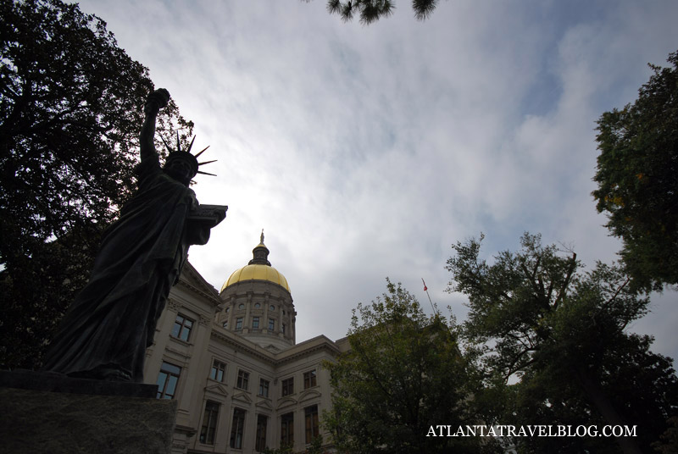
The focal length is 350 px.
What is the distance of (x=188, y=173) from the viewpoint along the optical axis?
15.1 feet

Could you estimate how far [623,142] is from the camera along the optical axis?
16266 mm

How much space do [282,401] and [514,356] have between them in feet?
65.8

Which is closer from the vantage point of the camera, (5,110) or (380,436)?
(5,110)

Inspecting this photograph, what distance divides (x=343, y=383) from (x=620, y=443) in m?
12.6

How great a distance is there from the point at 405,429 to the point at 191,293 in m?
19.9

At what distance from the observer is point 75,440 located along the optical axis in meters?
2.02

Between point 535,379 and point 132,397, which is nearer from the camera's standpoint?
point 132,397

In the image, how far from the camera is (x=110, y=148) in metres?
10.3

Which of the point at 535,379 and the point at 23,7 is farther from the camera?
the point at 535,379

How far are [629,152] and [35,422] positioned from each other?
2019cm

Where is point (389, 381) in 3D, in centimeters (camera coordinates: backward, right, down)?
(-1448, 211, 647)

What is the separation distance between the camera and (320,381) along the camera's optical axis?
30.0 metres

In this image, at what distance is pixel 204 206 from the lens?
14.3 feet

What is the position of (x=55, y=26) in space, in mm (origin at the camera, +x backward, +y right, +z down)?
(-8844, -7244, -5122)

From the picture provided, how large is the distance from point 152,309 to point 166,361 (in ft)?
76.3

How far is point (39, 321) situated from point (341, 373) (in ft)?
39.1

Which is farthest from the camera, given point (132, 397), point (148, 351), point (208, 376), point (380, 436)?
point (208, 376)

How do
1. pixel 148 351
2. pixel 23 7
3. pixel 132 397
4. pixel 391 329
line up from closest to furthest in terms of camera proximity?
pixel 132 397 → pixel 23 7 → pixel 391 329 → pixel 148 351

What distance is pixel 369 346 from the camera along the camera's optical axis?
16.4 meters

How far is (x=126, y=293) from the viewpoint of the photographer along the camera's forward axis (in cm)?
299

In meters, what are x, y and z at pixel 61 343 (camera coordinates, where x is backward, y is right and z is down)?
(-2.80, -2.25, 0.94)

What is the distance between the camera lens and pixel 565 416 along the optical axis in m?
22.2
